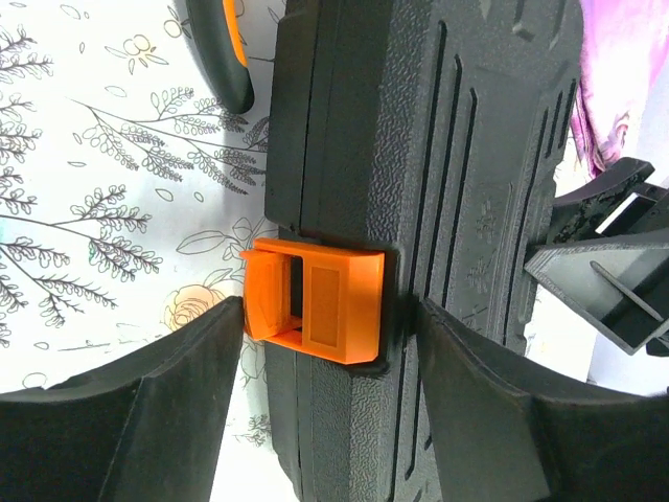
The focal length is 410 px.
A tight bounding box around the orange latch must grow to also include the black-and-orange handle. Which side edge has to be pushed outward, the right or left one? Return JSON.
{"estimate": "left"}
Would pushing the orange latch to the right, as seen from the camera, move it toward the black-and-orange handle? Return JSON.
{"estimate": "no"}
